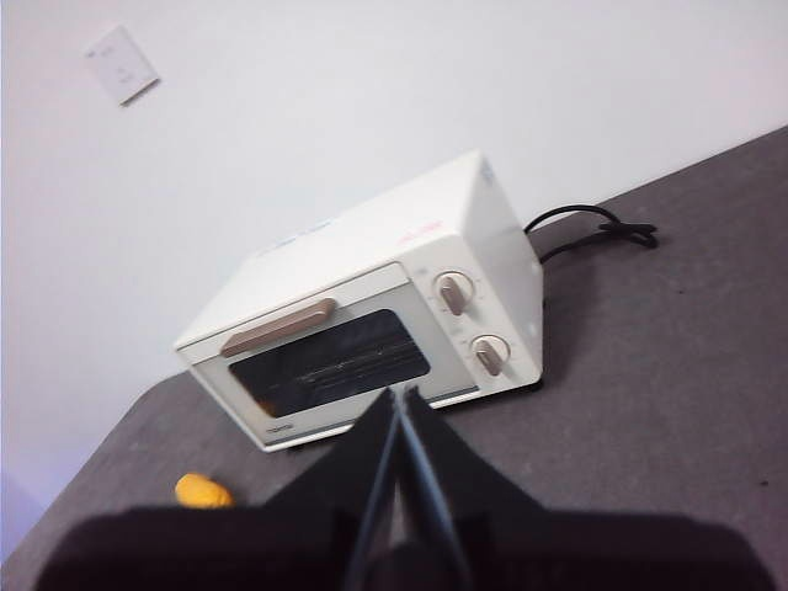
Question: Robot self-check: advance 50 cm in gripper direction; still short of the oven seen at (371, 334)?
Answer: No.

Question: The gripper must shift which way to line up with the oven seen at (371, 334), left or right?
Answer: Left.

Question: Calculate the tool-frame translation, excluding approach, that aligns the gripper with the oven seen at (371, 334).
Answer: Left by 3.2 cm and down by 16.6 cm.

